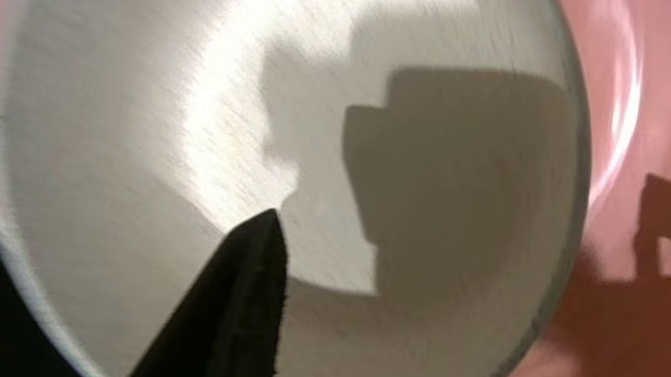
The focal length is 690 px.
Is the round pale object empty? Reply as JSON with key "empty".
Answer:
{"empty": true}
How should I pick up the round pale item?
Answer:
Grip it gently by its rim and keep it level as you lift.
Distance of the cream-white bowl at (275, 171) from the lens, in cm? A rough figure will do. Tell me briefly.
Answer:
Close to 19 centimetres.
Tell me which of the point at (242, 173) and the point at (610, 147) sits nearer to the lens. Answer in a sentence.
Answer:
The closer one is the point at (610, 147).
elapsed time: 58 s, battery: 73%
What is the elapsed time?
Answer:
58 s
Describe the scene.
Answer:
A round, off-white dish-like object fills most of the view, with a glossy pink surface visible at the right. A dark pointed gripper finger reaches in from the bottom left, and shadows fall across the pale surface.
